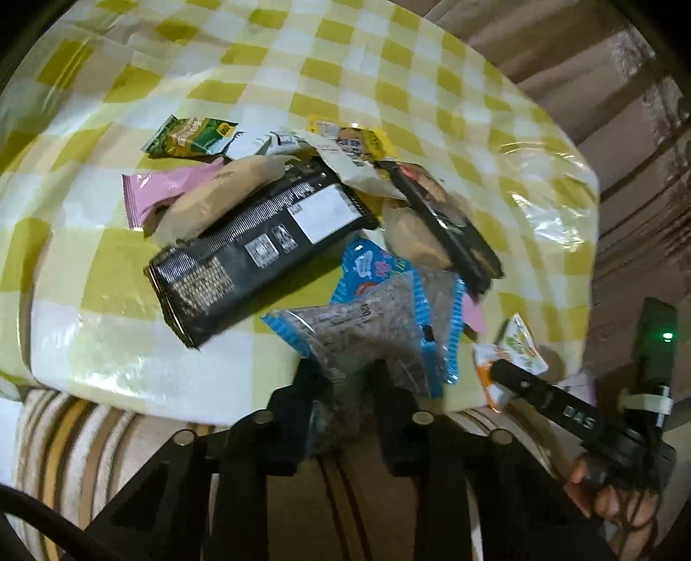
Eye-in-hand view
1. Where in the image do you see a long black packet, and how far from the camera (in inches)?
[259, 242], 5.2 inches
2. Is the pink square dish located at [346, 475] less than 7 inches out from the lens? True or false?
I can't tell, because I don't see any pink square dish.
